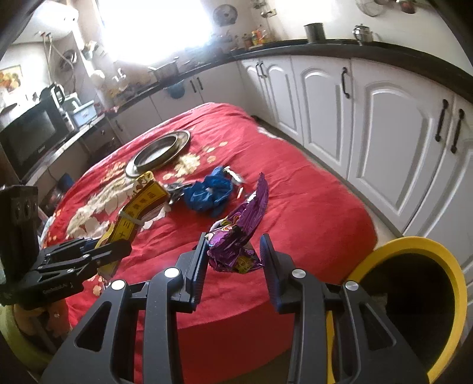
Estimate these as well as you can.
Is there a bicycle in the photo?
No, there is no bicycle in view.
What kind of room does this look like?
A kitchen
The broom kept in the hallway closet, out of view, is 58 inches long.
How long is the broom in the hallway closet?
58 inches
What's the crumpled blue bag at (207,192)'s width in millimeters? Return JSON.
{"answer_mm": 69}
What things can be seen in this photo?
There are white cupboards, a red surface, a crumpled blue item, a shiny dark red and purple item, a yellow ring-shaped object and some black equipment.
